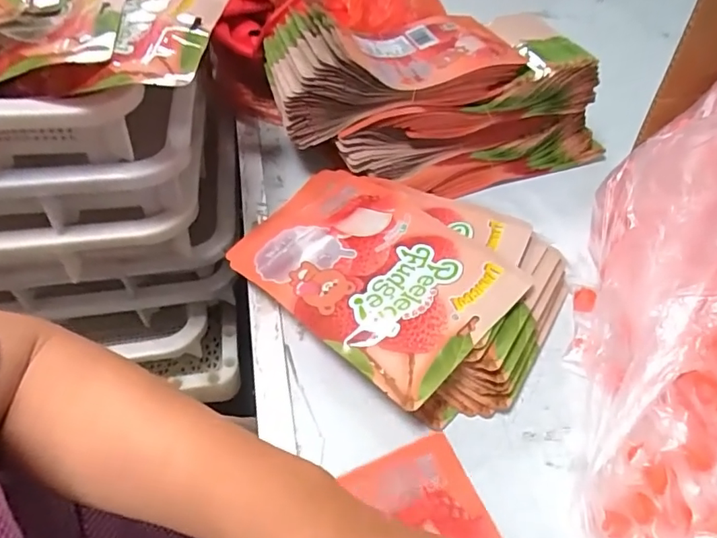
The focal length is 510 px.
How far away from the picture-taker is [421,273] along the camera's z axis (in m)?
0.42

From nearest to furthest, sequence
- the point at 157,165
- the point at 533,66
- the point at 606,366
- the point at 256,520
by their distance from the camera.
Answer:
the point at 256,520 < the point at 606,366 < the point at 157,165 < the point at 533,66

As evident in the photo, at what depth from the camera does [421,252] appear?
17.39 inches

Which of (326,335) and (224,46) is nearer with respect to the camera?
(326,335)

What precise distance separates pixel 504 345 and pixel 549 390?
0.190 feet

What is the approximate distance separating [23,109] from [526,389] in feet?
1.38

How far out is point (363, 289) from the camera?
42.2 centimetres

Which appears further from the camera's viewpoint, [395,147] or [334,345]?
[395,147]

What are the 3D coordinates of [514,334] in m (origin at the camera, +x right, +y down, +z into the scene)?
(0.120, 0.050, 0.389)

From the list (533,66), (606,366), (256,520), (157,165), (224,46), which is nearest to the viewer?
(256,520)

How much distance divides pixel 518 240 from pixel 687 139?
150 millimetres

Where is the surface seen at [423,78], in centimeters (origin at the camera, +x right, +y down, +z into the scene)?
(6.9, -20.1, 52.9)

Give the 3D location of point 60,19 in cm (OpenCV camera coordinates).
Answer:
(-23.8, -20.1, 42.1)

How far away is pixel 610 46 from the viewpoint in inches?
34.24

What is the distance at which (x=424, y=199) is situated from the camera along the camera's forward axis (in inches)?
19.55

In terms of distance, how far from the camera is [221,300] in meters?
0.66

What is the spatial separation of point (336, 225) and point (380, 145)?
0.402 feet

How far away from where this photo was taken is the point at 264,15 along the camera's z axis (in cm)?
60.1

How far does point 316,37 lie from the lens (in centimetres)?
51.6

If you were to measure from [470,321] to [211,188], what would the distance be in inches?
15.07

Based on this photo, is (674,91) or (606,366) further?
(674,91)

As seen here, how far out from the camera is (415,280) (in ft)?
1.38

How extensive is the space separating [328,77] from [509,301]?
26.9 cm
